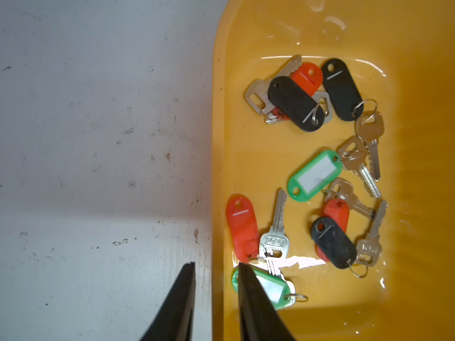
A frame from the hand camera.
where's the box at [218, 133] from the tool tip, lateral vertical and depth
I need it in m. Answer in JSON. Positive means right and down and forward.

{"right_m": 0.002, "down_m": -0.062, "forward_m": 0.023}

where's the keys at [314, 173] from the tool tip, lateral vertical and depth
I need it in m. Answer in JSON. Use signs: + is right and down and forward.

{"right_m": 0.080, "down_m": -0.015, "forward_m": 0.073}

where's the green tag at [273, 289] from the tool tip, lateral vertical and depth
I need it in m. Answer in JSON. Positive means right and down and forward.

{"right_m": 0.047, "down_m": 0.062, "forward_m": 0.033}

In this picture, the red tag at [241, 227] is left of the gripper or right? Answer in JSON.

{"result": "right"}

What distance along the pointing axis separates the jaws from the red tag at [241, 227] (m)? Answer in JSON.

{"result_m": 0.051}

